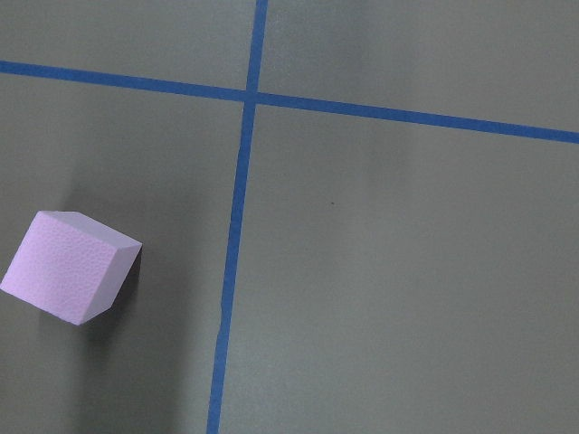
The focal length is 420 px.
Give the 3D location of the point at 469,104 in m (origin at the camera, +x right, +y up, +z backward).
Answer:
(0.162, 0.100, -0.374)

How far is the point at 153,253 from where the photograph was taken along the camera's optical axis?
35.5cm

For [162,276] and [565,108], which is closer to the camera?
[162,276]

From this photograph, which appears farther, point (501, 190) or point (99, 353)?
point (501, 190)

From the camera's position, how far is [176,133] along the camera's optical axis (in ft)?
1.174

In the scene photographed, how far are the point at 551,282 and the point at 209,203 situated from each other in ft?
1.031

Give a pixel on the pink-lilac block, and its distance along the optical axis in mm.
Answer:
[68,267], 288 mm

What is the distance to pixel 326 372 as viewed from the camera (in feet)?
1.191

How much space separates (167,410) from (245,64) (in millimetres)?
304

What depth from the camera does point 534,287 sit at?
0.375m

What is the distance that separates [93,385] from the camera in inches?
13.81

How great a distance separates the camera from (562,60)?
0.379 meters

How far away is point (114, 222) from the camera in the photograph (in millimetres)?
354

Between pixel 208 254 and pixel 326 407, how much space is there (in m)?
0.168

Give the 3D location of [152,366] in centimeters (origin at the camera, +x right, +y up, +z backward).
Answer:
(-11.6, -12.8, -35.4)

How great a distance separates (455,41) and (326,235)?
0.688ft

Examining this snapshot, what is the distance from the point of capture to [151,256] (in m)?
0.355
